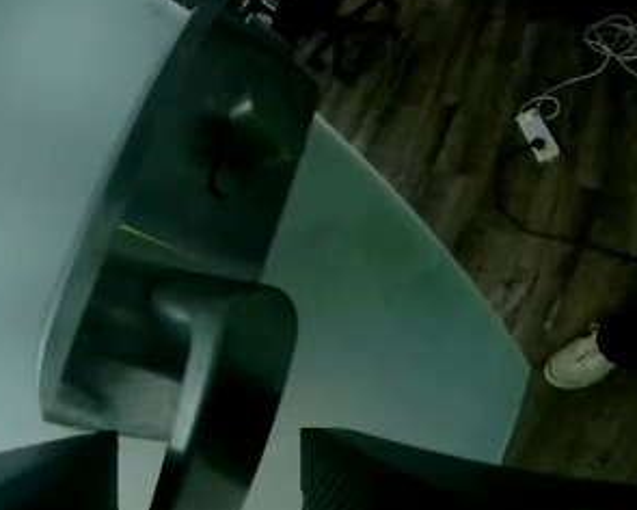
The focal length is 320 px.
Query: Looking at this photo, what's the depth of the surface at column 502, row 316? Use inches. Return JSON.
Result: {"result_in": 37.5}
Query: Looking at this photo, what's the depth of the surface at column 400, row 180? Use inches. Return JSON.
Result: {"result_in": 54.0}
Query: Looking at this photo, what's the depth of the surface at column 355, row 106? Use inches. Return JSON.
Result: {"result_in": 67.5}
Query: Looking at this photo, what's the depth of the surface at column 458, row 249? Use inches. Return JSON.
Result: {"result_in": 44.0}
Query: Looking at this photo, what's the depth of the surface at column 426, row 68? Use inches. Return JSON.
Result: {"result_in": 58.4}
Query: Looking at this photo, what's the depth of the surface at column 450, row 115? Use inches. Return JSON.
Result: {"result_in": 51.9}
